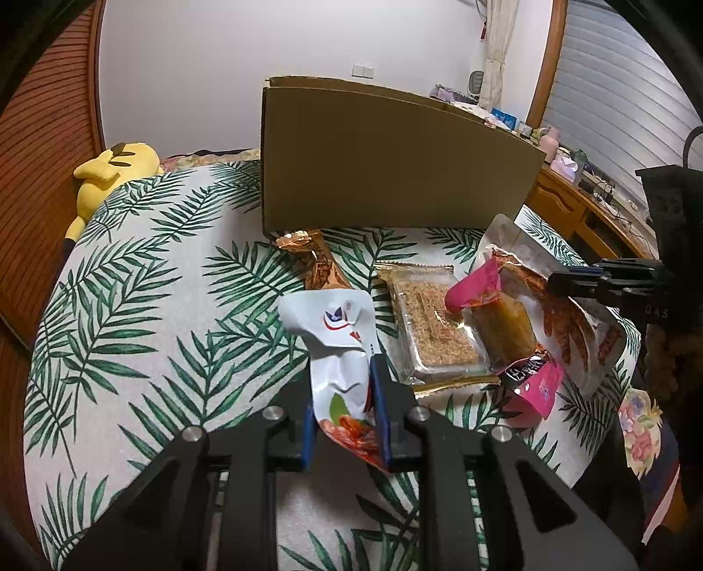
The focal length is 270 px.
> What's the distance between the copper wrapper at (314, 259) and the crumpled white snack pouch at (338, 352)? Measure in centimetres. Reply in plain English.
The real-world distance between the copper wrapper at (314, 259) and the crumpled white snack pouch at (338, 352) is approximately 9.2 cm.
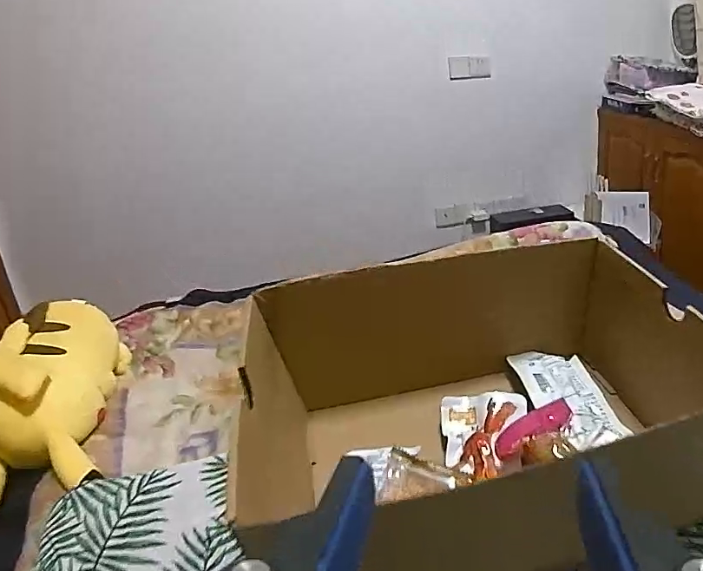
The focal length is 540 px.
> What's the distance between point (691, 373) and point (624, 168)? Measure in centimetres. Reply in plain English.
The real-world distance between point (691, 373) and point (624, 168) is approximately 194.8 cm.
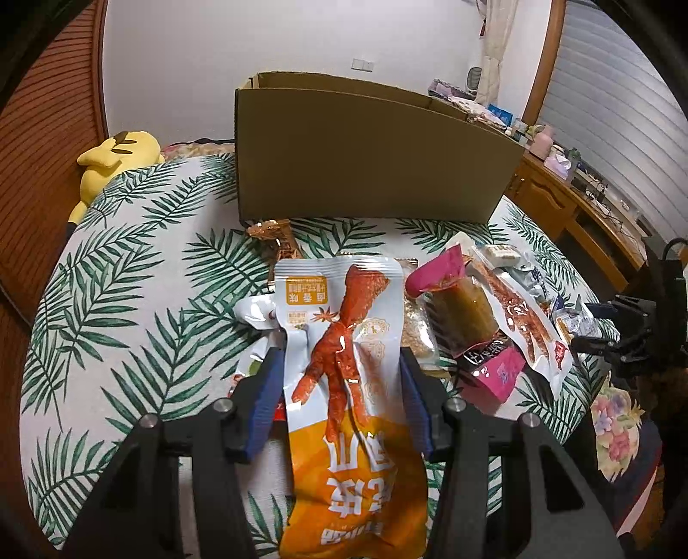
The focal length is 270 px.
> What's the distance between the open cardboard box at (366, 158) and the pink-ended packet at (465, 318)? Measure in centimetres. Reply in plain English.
The real-world distance between the open cardboard box at (366, 158) and the pink-ended packet at (465, 318) is approximately 15.3 cm.
